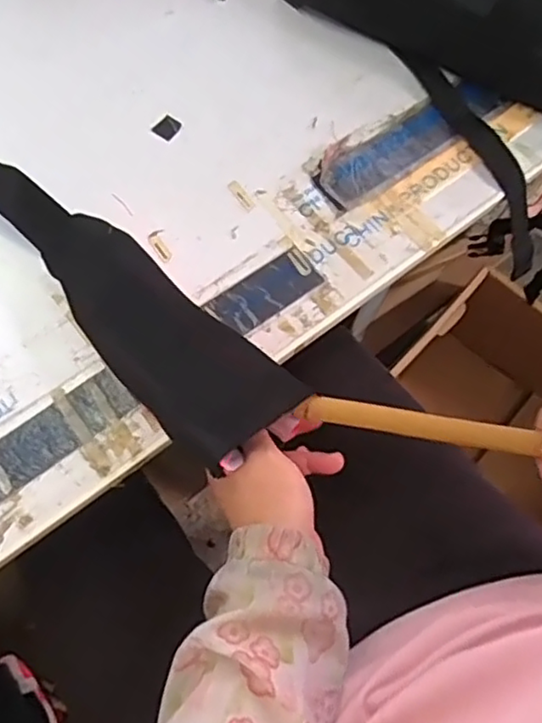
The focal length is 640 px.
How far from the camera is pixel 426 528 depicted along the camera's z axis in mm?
461

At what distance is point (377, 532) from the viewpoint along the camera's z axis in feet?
1.496

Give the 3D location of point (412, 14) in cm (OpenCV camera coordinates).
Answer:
(12.3, -30.1, 54.2)

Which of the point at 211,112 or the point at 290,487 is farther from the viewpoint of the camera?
the point at 211,112

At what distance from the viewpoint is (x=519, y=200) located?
543mm

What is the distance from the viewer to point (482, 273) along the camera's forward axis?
3.388 feet

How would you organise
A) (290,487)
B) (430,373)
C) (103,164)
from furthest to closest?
(430,373) > (103,164) > (290,487)

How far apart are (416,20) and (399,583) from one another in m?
0.456

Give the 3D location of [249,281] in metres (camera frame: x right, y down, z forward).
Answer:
(-0.017, -0.063, 0.498)

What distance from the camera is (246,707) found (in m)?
0.331

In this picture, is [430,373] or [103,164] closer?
[103,164]

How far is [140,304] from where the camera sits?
1.505ft

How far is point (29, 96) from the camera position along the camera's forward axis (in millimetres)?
548

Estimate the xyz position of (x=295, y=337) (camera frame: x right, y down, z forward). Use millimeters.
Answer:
(18, -19, 494)

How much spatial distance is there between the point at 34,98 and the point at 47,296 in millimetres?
199

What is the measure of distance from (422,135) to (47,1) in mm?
378

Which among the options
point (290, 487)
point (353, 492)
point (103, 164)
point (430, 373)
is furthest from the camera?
point (430, 373)

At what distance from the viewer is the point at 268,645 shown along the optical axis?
1.146 feet

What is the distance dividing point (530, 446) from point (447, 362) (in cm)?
80.9

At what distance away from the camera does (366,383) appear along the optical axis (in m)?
0.560

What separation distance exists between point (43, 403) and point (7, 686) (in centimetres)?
30.8

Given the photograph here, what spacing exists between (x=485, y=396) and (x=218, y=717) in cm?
100.2

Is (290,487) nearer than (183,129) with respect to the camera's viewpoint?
Yes
